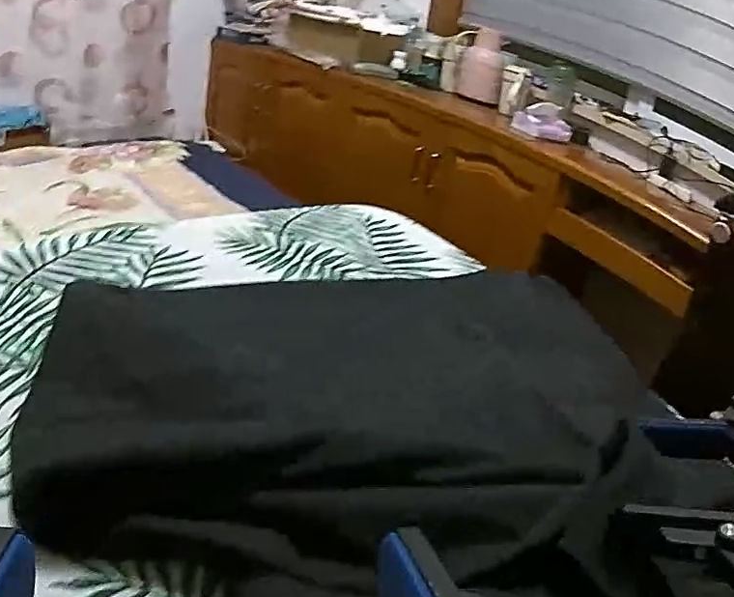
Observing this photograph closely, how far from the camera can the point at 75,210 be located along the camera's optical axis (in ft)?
3.240

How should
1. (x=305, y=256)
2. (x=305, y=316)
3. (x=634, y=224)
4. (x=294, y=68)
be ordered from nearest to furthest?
(x=305, y=316), (x=305, y=256), (x=634, y=224), (x=294, y=68)

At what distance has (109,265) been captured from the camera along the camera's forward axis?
12.93 inches

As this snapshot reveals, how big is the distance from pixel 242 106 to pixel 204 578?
202.9cm

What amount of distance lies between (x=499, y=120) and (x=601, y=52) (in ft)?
1.433

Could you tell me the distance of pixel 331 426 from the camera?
8.10 inches

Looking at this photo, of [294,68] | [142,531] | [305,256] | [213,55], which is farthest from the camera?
[213,55]

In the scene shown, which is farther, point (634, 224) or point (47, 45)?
point (47, 45)

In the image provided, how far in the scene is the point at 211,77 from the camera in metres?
2.117

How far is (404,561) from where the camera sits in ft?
0.324

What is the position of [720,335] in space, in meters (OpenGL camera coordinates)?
(0.547, -0.030, -0.795)

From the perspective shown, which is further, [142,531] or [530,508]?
[530,508]

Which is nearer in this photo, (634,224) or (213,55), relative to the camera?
(634,224)

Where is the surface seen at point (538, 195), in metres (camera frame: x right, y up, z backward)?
(0.409, 0.245, -1.356)

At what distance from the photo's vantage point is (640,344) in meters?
1.498

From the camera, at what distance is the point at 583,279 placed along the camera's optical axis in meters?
1.572

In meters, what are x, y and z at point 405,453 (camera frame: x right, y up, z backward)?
(0.015, -0.054, -0.208)

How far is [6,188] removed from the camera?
3.339 ft

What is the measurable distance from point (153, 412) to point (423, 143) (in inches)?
56.22

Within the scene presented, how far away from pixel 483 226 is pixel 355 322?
3.916ft

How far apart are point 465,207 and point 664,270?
1.724 ft

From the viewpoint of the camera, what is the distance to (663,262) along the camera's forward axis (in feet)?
3.955

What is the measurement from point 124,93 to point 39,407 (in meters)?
1.981
